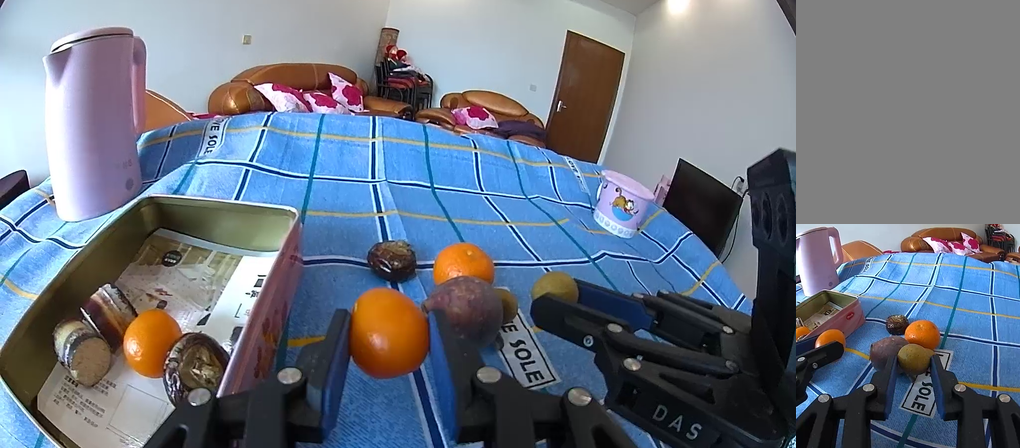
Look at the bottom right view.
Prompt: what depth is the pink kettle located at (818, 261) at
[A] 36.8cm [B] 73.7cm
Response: [A] 36.8cm

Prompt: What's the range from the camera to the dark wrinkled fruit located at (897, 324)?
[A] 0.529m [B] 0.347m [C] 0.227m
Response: [C] 0.227m

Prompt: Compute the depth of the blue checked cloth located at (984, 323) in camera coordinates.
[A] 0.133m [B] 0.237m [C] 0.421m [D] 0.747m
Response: [B] 0.237m

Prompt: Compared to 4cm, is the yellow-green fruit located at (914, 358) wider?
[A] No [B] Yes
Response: [A] No

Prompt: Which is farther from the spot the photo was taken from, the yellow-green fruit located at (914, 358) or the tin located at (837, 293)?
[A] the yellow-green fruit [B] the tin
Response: [B] the tin

